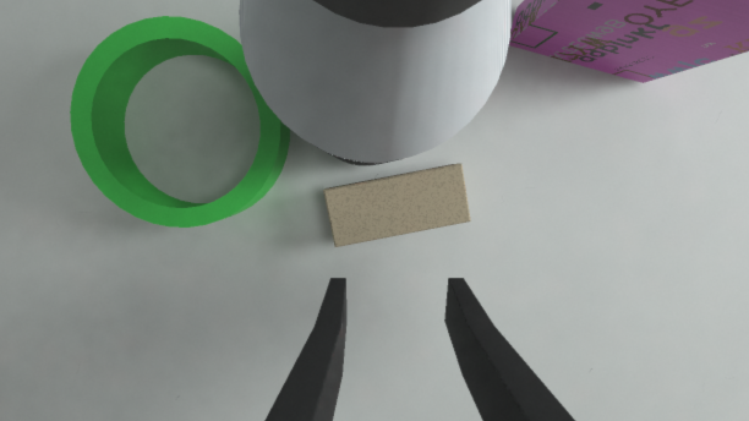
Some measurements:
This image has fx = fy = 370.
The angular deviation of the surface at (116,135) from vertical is 0°.
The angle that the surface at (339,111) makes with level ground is 67°.
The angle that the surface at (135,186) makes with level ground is 89°.
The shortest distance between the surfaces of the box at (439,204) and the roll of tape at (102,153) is 2.5 centimetres.
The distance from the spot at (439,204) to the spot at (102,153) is 16.1 centimetres.
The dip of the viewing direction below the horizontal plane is 83°.
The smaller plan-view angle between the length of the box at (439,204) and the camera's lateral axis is 11°.
